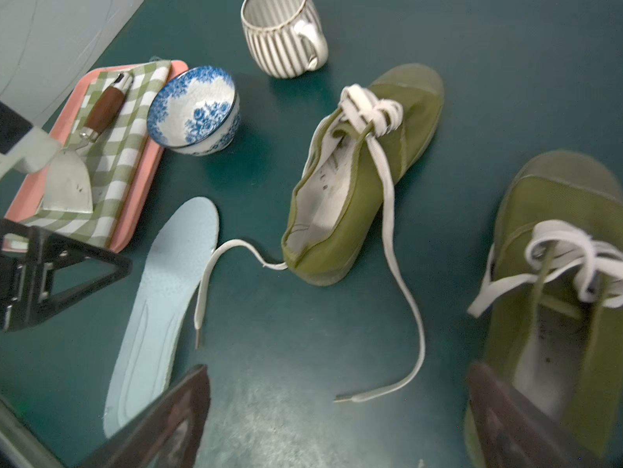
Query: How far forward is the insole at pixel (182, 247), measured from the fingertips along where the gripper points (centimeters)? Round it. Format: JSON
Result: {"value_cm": 22}
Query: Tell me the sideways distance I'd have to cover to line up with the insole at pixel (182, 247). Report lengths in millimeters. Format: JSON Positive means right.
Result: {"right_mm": -186}
